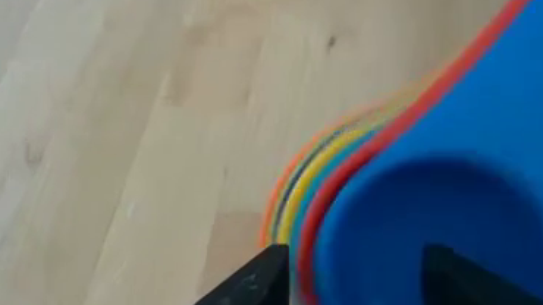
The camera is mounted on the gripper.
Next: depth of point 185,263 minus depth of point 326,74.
Approx. -31 mm
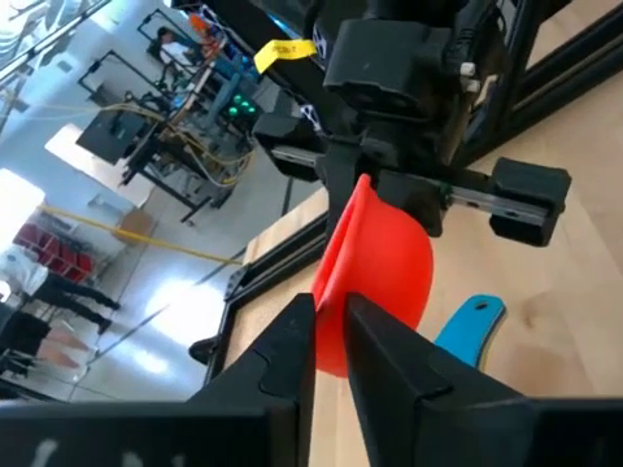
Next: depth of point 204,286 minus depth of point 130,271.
Approx. -1476 mm
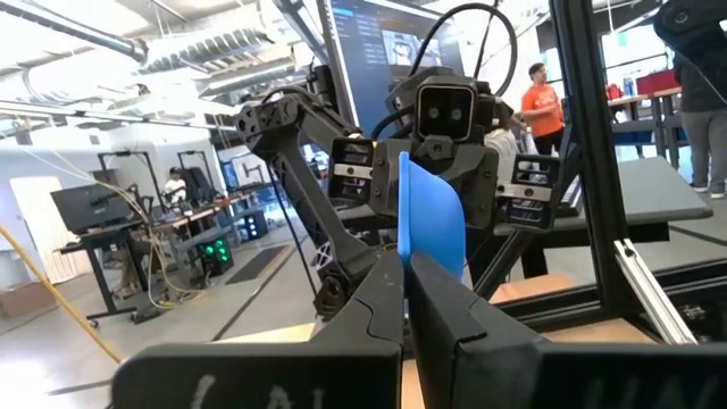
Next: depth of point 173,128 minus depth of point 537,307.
Approx. 4815 mm
